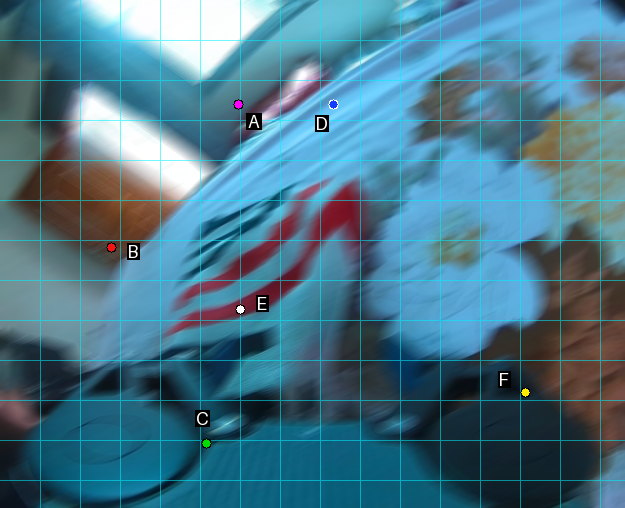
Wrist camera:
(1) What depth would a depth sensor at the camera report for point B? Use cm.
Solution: 203.6
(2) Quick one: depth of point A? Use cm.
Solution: 169.6
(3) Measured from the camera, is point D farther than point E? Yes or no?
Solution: yes
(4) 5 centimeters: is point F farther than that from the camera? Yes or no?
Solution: yes
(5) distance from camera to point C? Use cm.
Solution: 5.2
